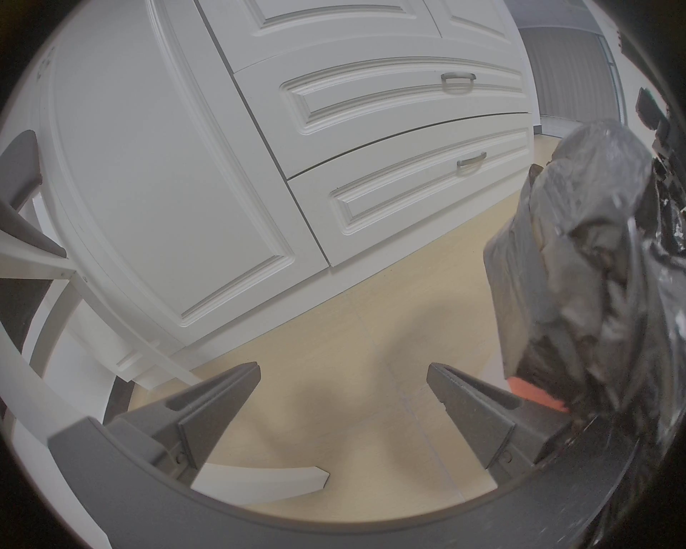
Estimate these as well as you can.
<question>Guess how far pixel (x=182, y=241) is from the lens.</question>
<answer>243 mm</answer>
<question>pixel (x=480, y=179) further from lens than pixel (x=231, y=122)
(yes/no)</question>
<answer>yes</answer>
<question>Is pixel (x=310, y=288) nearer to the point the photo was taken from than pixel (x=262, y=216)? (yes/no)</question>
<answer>no</answer>
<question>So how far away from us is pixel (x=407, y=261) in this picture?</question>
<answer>420 mm</answer>
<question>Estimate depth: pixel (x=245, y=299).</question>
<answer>340 mm</answer>
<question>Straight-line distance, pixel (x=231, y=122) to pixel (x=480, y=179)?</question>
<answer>534 mm</answer>
